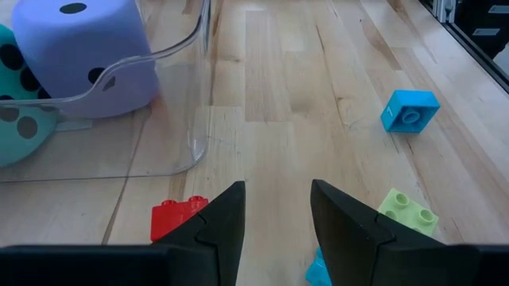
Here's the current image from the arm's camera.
The position of the light green block at (398, 207), relative to the blue block at (412, 106) in the camera's left/right, up/down and forward/back directions, is 4 cm to the left, 7 cm down and 5 cm back.
The gripper backs away from the red block at (172, 213) by moving to the right.
The way the blue block at (412, 106) must go, vertically in the frame, to land at the red block at (172, 213) is down.
